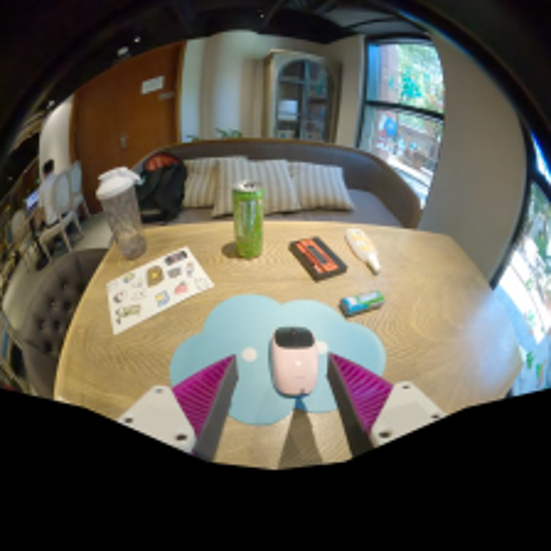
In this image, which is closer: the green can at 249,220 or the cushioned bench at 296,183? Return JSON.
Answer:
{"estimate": "green can"}
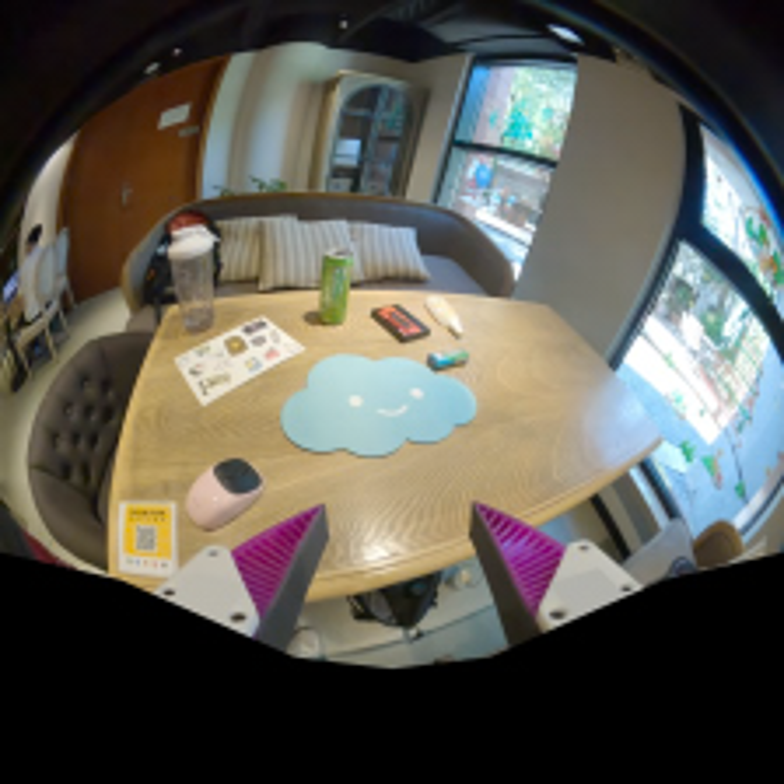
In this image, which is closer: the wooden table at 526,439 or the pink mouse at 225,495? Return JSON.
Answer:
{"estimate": "pink mouse"}
